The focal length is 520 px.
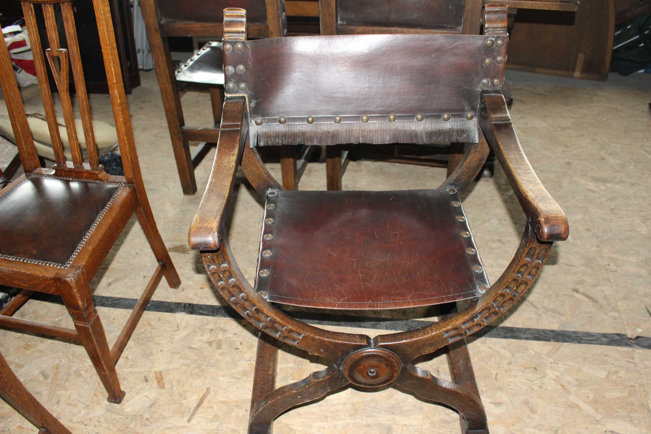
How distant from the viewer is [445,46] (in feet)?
4.50

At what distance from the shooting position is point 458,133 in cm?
144

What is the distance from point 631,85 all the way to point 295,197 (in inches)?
121

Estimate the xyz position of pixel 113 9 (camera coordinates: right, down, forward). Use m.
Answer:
(-1.32, -1.29, 3.20)

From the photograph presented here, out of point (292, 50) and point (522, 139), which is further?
point (522, 139)

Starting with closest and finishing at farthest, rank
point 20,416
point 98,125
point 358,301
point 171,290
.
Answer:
point 358,301 < point 20,416 < point 171,290 < point 98,125

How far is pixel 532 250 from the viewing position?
1.13 metres

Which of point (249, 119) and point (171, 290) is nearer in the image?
point (249, 119)

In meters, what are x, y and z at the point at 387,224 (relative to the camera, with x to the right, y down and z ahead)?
(0.17, 0.02, 1.45)

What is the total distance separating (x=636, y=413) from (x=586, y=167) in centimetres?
146

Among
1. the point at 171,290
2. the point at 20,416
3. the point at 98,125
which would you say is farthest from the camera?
the point at 98,125

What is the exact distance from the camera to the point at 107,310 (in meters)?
1.94

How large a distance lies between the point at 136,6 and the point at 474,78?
3.19m

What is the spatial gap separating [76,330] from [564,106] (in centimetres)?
304

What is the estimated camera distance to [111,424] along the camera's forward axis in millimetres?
1561

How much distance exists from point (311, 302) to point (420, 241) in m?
0.36

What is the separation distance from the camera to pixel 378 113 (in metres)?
1.44

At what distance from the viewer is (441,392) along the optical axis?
1387 millimetres

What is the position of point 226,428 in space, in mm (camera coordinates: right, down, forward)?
(-296, 632, 1545)

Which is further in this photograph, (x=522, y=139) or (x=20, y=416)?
(x=522, y=139)

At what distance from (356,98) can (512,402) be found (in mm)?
1044

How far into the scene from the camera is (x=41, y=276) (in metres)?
1.36

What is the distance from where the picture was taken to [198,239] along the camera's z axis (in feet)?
3.44
